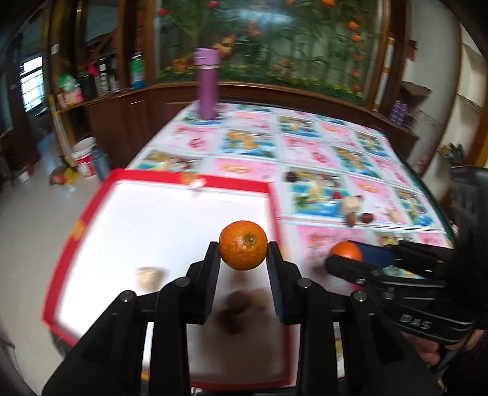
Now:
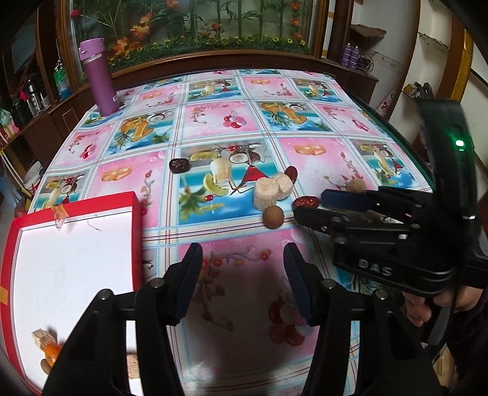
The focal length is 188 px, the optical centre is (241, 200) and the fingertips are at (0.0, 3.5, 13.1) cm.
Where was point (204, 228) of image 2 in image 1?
[310, 218]
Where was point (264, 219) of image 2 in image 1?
[346, 220]
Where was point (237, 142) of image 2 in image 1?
[324, 172]
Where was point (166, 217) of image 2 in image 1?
[284, 207]
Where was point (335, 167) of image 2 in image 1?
[382, 202]
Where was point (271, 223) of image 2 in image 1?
[350, 222]
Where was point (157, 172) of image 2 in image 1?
[272, 177]
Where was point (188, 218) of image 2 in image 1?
[298, 211]
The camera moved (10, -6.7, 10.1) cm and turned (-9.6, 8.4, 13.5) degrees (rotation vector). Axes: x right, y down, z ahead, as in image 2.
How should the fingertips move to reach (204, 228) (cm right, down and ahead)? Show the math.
Match in image 1: (310, 218)
Lens distortion: too large to triangulate
Depth ~ 18.2 cm
Right of the camera = (x - centre x) * depth / focal length = (204 - 241) * 18.2 / 188 = -3.6 cm
Down from the camera = (y - centre y) * depth / focal length = (228 - 200) * 18.2 / 188 = 2.7 cm
Offset = (right, down, depth) - fingertips = (-3.6, 2.7, 18.2) - (0.0, 3.5, 13.1) = (-3.6, -0.8, 5.1) cm
If I closed now, would that point be between the fingertips? no
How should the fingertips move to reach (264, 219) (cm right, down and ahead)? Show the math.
Match in image 1: (346, 220)
Lens distortion: significant, but it mostly cancels in the depth
With the camera's turn undone = (346, 220) rotated by (9.6, -8.4, -13.5) degrees = (311, 168)
Shift in y = 168 - 219 = -51 px
Pixels from centre = 168 - 200 = -32 px
Depth = (focal length * move down - pixels from centre * move ahead) / shift = (188 * (-6.7) - (-32) * 10.1) / (-51) = (-1259.6 - (-323.2)) / (-51) = -936.4 / (-51) = 18.4 cm
Right of the camera = (x - centre x) * depth / focal length = (264 - 241) * 18.4 / 188 = 2.3 cm
Down from the camera = (y - centre y) * depth / focal length = (219 - 200) * 18.4 / 188 = 1.9 cm
Offset = (right, down, depth) - fingertips = (2.3, 1.9, 18.4) - (0.0, 3.5, 13.1) = (2.3, -1.6, 5.3) cm
If I closed now, would that point be between the fingertips? no
